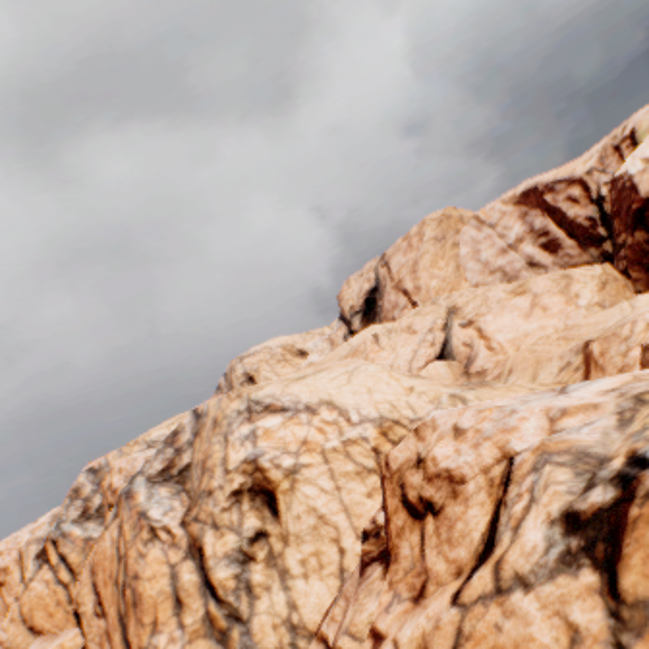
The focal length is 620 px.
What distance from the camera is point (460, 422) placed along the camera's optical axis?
34.6ft

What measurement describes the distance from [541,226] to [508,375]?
4325cm

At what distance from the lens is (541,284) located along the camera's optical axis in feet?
133

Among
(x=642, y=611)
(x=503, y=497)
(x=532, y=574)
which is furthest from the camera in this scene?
(x=503, y=497)

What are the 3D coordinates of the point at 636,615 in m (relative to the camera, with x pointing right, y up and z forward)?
(3.20, -2.97, 5.54)

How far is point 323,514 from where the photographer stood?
77.3ft

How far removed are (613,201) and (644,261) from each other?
25.4 ft

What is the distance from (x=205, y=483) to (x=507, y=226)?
2392 inches

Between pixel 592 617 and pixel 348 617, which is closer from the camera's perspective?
pixel 592 617

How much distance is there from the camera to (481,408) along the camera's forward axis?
1035 centimetres

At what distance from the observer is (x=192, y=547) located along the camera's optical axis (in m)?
25.0

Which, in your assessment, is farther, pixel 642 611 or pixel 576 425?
pixel 576 425

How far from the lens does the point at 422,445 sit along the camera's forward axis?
11.1m

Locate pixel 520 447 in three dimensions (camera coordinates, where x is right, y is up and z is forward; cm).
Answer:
(313, -196, 934)

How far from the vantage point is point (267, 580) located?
23.4m

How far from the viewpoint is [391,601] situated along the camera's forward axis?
10.1 metres

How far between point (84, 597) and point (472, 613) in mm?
31079

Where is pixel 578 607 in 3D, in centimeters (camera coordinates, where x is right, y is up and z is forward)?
(284, -317, 617)

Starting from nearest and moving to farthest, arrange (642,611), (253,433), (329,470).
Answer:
(642,611)
(329,470)
(253,433)

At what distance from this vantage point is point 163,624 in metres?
24.3

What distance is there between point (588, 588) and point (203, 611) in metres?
21.1

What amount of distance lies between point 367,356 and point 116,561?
842 inches
